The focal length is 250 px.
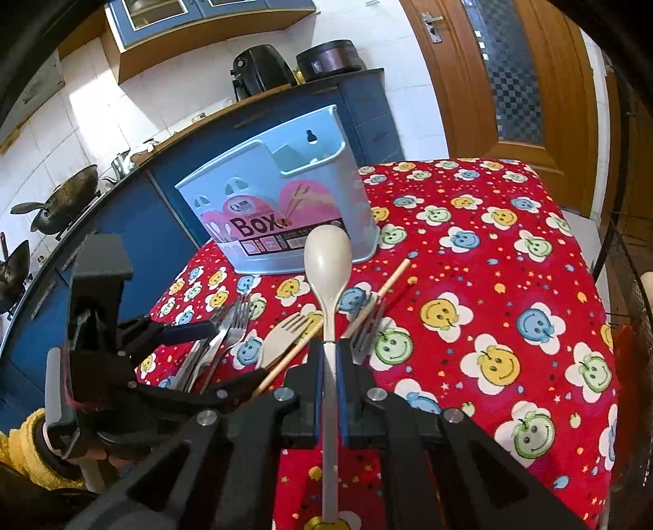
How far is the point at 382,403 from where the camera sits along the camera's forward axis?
75mm

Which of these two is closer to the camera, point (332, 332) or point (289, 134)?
point (332, 332)

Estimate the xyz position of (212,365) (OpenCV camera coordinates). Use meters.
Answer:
(-0.109, 0.078, 0.212)

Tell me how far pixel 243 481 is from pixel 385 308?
163mm

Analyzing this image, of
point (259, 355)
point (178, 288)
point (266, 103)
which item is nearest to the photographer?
point (259, 355)

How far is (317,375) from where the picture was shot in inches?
3.61

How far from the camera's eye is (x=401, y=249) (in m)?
0.231

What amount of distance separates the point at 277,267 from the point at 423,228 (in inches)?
6.47

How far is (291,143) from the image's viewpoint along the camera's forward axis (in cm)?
22.4

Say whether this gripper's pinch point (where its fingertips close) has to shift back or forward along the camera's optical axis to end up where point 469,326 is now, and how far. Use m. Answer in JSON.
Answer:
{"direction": "forward", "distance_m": 0.021}

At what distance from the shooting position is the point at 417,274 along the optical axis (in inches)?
8.00

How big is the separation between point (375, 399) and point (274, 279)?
0.218 metres

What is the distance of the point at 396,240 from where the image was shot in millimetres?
243

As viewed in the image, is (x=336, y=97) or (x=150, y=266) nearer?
(x=150, y=266)

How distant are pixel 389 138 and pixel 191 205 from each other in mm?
1306

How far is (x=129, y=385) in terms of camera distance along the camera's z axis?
0.110 metres

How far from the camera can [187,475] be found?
1.60 inches

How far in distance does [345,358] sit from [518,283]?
15.1cm

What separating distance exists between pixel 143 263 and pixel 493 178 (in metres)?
0.810

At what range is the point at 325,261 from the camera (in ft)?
0.433

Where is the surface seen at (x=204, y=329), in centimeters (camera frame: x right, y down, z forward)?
(-11.8, 4.4, 21.8)

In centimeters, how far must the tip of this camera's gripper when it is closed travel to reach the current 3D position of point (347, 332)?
5.3

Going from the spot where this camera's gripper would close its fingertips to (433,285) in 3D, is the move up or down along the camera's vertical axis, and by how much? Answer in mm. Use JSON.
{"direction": "up", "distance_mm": 35}

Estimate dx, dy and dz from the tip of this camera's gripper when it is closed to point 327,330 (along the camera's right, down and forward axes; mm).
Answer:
(-1, -14, -12)

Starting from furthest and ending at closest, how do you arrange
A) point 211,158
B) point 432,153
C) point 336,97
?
point 432,153
point 336,97
point 211,158

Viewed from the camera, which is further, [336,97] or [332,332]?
[336,97]

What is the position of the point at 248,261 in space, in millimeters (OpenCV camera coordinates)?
(-95, -27, 290)
